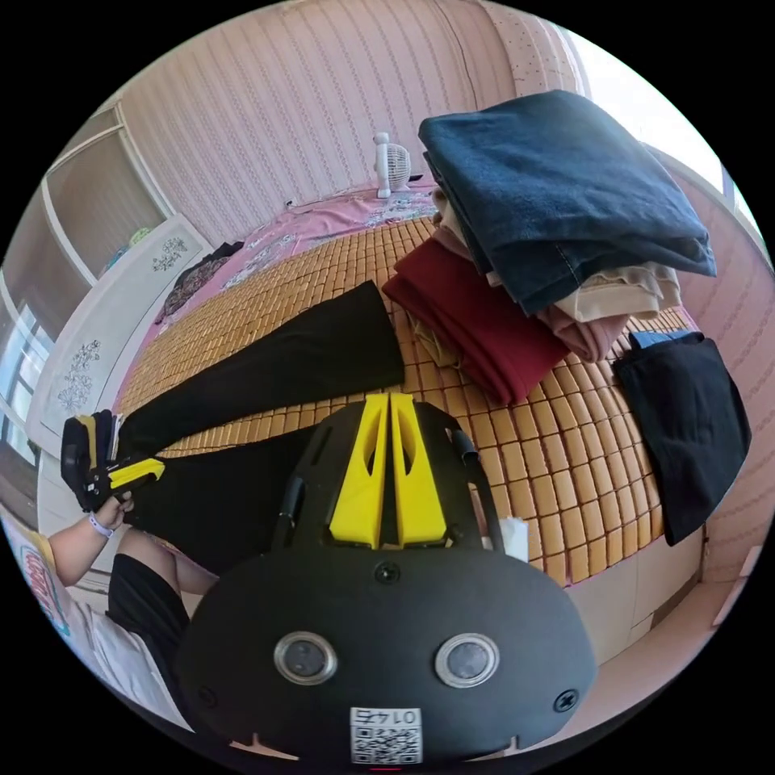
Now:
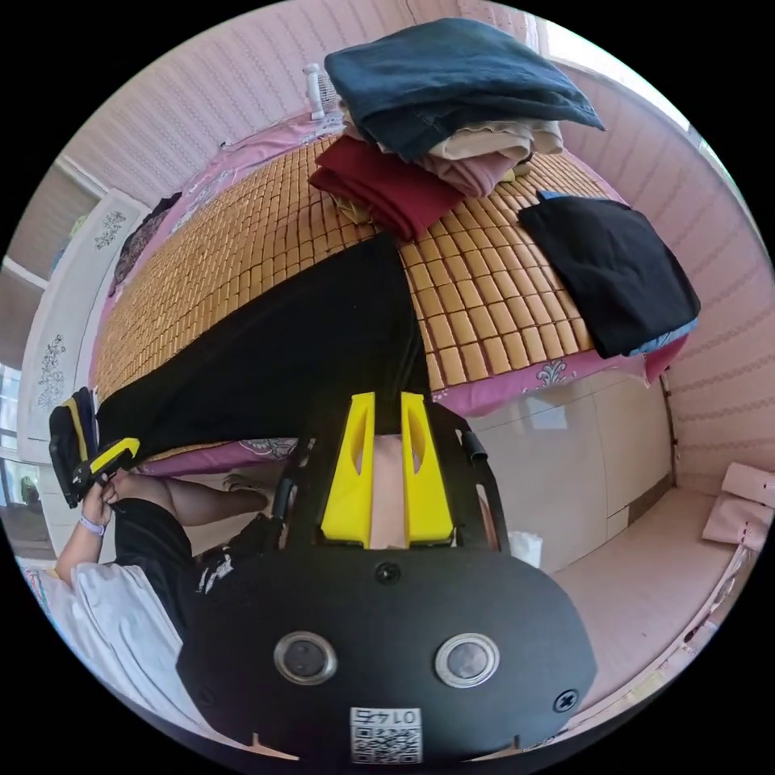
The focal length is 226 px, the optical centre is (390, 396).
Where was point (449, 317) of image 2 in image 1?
[539, 522]
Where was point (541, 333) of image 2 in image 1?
[624, 534]
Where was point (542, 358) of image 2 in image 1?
[618, 559]
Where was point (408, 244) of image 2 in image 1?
[500, 409]
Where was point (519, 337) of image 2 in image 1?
[603, 543]
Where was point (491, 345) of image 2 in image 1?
[575, 555]
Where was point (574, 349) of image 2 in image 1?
[647, 541]
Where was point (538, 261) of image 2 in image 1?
[632, 438]
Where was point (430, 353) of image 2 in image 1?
hidden
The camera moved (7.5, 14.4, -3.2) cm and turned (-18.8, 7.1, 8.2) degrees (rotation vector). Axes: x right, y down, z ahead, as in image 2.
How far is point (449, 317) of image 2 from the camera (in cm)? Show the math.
Match in image 1: (539, 522)
Lens distortion: too large to triangulate
Depth ≈ 27.6 cm
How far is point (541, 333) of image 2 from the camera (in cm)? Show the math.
Match in image 1: (624, 534)
Lens distortion: too large to triangulate
Depth ≈ 25.0 cm
